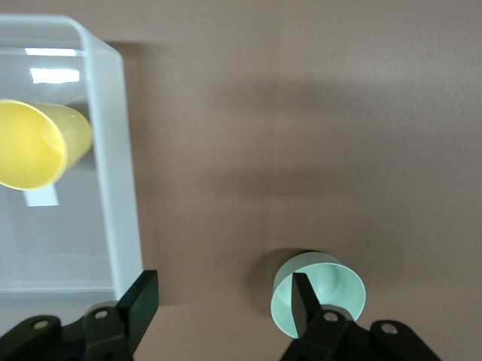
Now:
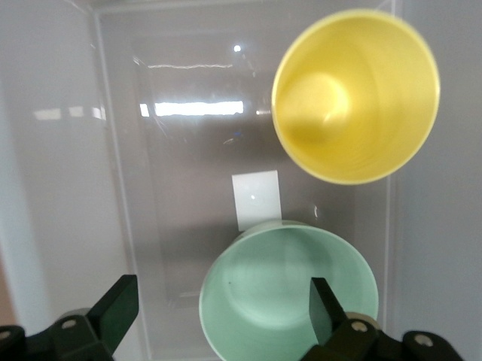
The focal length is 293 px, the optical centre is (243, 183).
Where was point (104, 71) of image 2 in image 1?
out of view
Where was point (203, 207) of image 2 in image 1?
[1, 190]
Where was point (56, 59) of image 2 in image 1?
out of view
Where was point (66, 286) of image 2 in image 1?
out of view
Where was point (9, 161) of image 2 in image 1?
out of view
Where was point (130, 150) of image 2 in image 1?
out of view
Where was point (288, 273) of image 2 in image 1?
[67, 236]
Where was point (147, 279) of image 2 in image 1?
out of view
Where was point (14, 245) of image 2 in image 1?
out of view
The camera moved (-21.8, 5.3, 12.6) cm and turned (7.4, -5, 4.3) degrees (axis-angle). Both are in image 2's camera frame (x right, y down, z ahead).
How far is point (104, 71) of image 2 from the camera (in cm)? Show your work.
In image 1: out of view, so can't triangulate
Depth by eye ≈ 21.0 cm
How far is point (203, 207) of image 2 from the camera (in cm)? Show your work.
In image 1: (1, 190)
Lens distortion: small
Corrected for the turn = (1, 190) rotated by (-7.4, 5, -4.3) degrees = (41, 243)
Shift in x = 41 - 203 = -162 px
Pixels from centre = 41 - 243 = -202 px
Depth = (focal length × move right - pixels from centre × move ahead) / shift = (293 × (-21.8) - (-202) × 12.6) / (-162) = (-6387.4 - (-2545.2)) / (-162) = -3842.2 / (-162) = 23.7 cm
